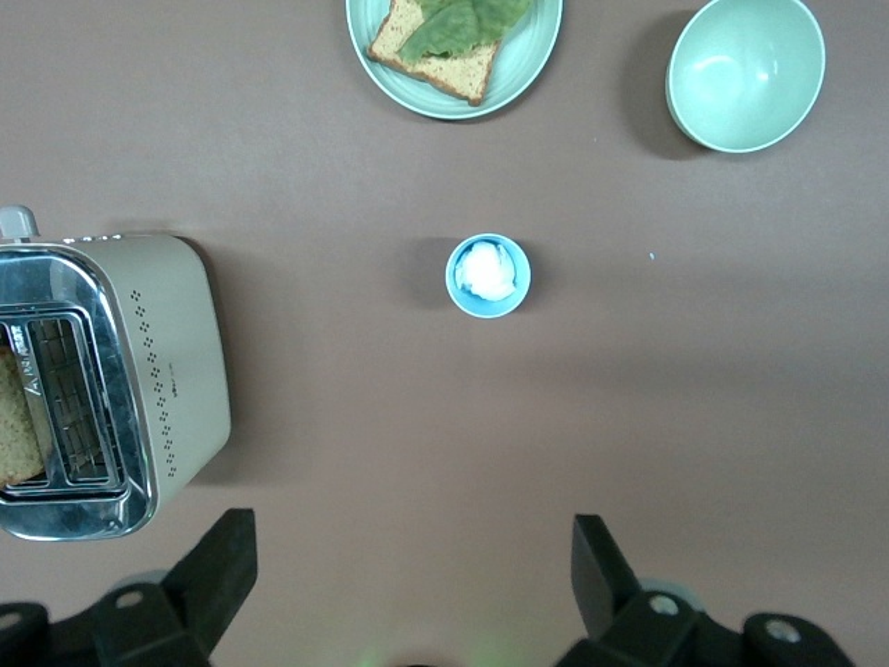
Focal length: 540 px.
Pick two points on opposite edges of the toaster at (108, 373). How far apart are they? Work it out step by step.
Actual size ≈ 18.2 cm
Edge pixels: (18, 373), (224, 373)
Size in pixels = 224 - 18 = 206 px
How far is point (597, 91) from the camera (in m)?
0.530
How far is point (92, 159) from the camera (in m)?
0.558
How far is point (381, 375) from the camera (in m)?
0.605
